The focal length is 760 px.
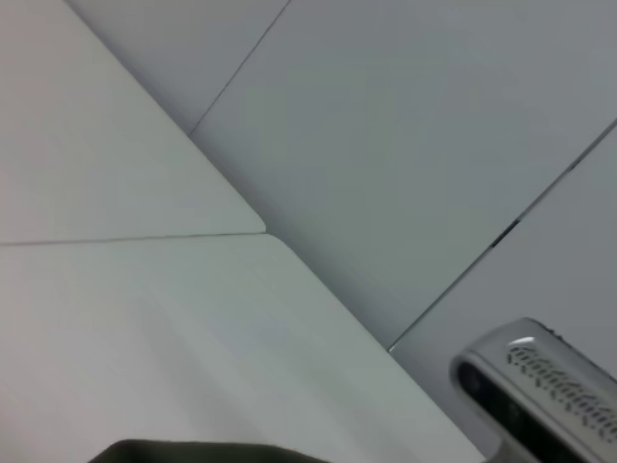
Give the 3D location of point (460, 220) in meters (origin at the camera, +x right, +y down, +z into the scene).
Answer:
(0.177, -0.013, 0.905)

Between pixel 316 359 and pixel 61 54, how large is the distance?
1.601ft

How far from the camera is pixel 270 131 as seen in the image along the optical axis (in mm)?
996

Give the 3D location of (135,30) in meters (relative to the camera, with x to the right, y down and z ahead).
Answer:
(-0.241, -0.280, 1.065)

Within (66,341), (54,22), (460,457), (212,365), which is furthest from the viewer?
(54,22)

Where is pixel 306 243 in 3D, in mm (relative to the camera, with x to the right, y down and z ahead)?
(-2, 15, 986)

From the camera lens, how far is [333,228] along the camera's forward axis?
3.183 ft

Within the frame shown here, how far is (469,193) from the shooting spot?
2.948 ft

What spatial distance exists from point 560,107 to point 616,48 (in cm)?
7.9

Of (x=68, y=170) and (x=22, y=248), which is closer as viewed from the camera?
(x=22, y=248)

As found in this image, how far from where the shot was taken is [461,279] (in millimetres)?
910

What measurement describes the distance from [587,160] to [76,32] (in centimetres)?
66.6

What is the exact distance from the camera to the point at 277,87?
98.7cm

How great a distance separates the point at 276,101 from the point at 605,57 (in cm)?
38.8

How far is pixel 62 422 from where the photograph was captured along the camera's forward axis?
1.499 feet

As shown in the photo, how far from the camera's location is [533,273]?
87.7 cm

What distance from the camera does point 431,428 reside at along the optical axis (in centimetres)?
81.5

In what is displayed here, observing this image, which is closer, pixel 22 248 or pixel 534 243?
pixel 22 248

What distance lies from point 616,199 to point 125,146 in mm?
534

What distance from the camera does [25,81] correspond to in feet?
2.63

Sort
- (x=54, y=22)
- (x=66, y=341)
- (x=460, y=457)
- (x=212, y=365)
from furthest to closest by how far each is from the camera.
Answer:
(x=54, y=22), (x=460, y=457), (x=212, y=365), (x=66, y=341)

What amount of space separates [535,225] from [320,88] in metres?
0.31

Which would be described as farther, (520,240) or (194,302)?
(520,240)
